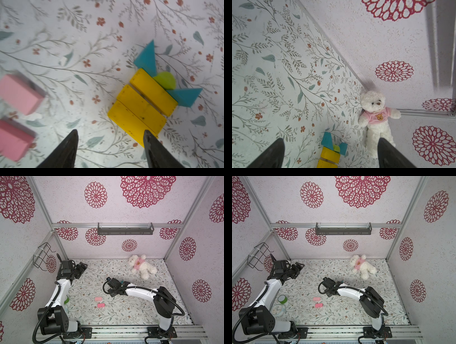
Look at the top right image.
- Report the horizontal and vertical correction that brings the gripper in line with the carrot at [329, 162].
- About 12 mm to the left and 324 mm down.
- Question for the scene: gripper goes 100 mm ahead in its facing direction — is the carrot at [329, 162] still beyond it? Write 1 for yes and 0 for no.
- 1
